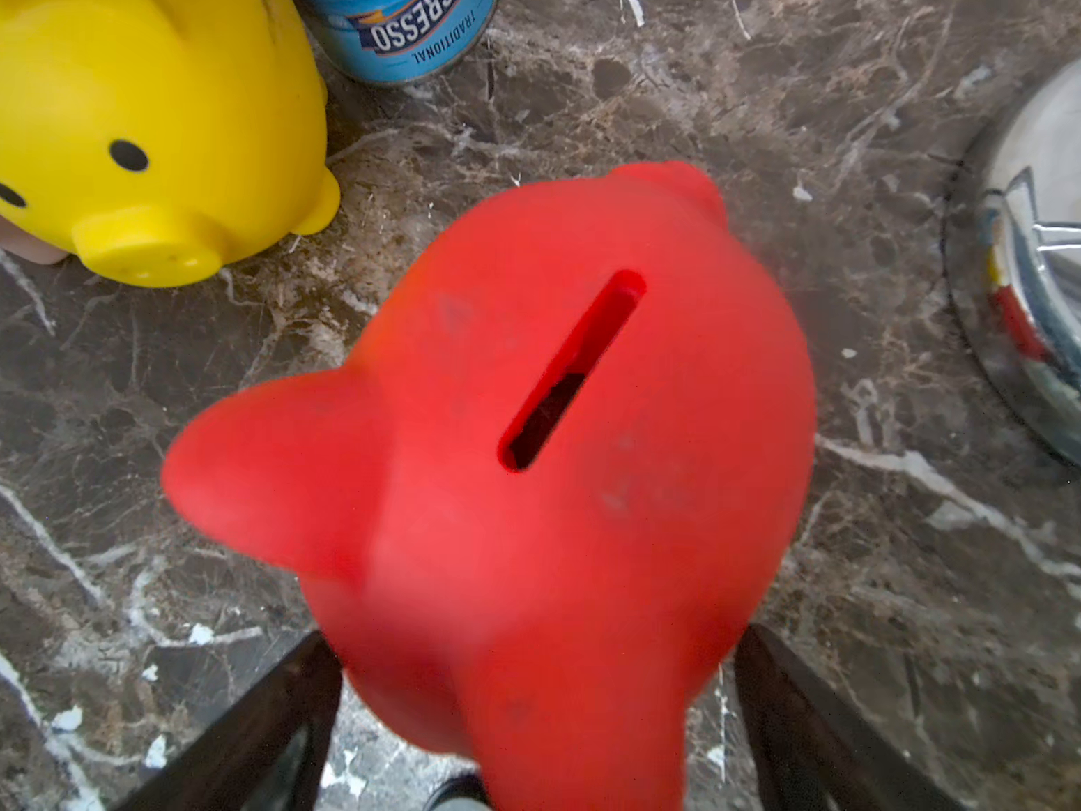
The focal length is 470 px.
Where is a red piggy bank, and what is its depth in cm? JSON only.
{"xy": [523, 495], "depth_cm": 6.3}
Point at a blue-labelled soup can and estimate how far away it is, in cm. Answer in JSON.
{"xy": [393, 24], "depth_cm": 17.4}
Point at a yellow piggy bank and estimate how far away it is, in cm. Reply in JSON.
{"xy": [118, 103], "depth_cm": 11.2}
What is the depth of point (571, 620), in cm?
6.1
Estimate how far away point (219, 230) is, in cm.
14.2
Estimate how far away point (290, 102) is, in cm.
14.4
